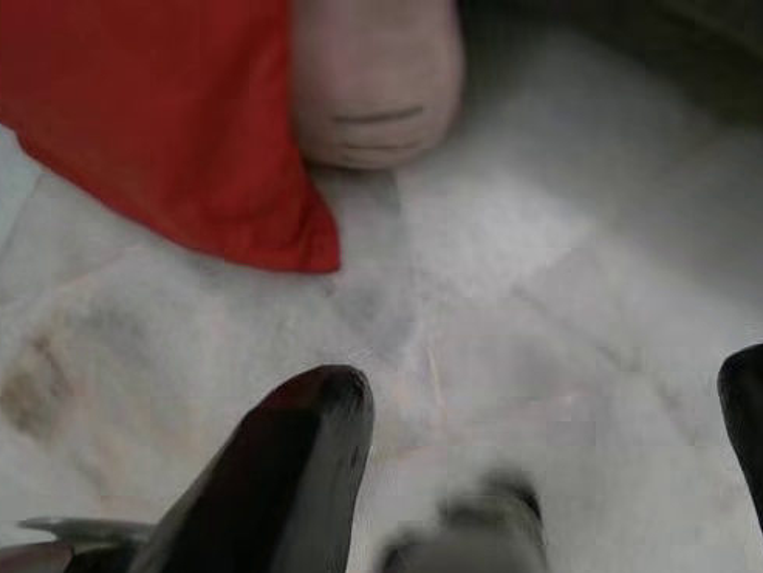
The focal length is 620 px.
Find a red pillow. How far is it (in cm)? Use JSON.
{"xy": [153, 101], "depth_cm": 39.4}
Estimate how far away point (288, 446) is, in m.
0.069
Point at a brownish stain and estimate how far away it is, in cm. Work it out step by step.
Pixel: (36, 391)
Endpoints: (17, 429), (55, 353)
Size in pixels = √((55 - 17)² + (429 - 353)²) = 85 px
Actual size ≈ 10.4 cm
Distance from the camera = focal length · actual size / size in pixels = 620 · 10.4 / 85 = 75.9 cm
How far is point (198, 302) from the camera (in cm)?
69.2
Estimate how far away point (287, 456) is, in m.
0.067
